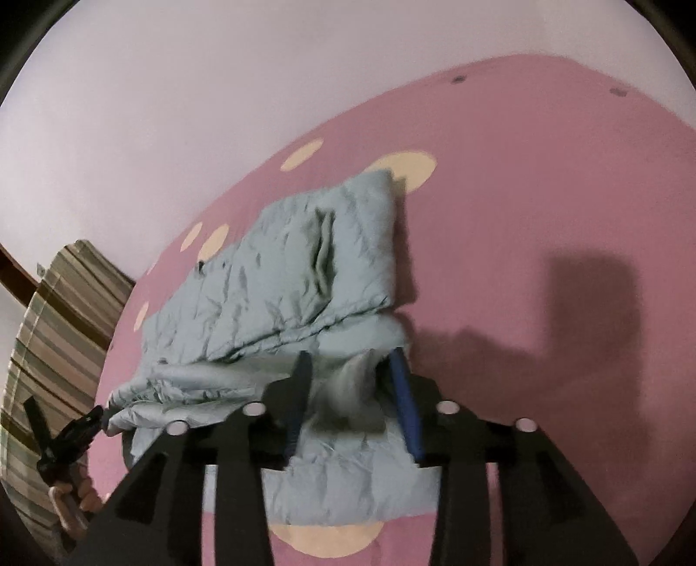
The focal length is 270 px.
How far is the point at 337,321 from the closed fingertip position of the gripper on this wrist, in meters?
0.075

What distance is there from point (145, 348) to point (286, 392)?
464mm

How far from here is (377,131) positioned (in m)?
0.414

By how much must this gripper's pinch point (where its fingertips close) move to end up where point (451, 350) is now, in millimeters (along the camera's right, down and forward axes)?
(65, 4, 38)

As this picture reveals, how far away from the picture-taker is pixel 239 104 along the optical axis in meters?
0.533

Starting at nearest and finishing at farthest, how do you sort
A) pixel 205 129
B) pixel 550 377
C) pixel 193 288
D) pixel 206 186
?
pixel 550 377, pixel 193 288, pixel 205 129, pixel 206 186

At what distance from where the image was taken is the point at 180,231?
83.3 centimetres

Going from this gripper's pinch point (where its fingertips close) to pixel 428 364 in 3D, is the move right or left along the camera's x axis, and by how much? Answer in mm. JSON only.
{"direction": "right", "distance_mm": 50}

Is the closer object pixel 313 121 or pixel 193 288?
pixel 193 288

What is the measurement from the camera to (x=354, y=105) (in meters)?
0.571

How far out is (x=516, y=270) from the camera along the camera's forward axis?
0.562 feet

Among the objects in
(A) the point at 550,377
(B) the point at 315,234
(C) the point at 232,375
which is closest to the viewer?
(A) the point at 550,377

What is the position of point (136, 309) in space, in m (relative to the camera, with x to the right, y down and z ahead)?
(-0.748, 0.066, 0.697)

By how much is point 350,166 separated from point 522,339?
343 millimetres

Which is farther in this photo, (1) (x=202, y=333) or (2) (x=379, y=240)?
(1) (x=202, y=333)

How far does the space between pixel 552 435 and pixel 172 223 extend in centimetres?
109.3

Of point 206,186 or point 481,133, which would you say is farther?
point 206,186

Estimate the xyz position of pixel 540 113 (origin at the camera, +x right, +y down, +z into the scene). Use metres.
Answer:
(0.268, -0.253, 0.246)

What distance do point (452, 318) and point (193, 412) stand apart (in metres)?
0.215

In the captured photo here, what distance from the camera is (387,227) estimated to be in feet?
0.754

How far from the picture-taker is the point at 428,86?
45.0 cm

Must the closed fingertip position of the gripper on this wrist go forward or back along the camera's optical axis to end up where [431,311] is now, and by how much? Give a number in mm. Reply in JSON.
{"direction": "forward", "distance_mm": 62}

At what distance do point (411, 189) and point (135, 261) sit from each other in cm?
122.2

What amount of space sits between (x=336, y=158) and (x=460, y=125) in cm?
21.5

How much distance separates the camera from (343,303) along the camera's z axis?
19.8 centimetres

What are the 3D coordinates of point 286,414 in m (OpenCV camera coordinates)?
(-0.020, 0.038, 0.073)

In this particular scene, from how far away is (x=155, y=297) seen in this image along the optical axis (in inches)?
23.70
